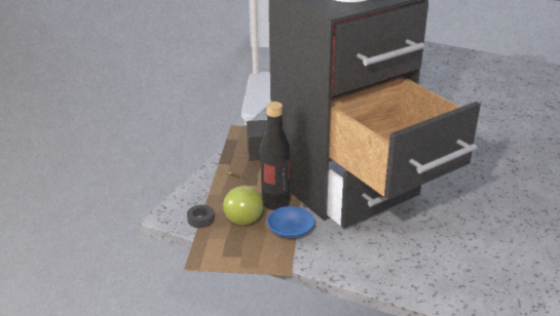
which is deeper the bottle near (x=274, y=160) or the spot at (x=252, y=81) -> The spot at (x=252, y=81).
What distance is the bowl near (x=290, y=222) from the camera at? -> Approximately 1.34 meters.
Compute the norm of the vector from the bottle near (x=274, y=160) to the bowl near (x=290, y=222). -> Approximately 0.13 meters.
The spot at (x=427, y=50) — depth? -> Approximately 2.09 meters.
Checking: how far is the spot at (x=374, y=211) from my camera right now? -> Approximately 1.34 meters.
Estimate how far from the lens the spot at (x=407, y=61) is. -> Approximately 1.25 meters.
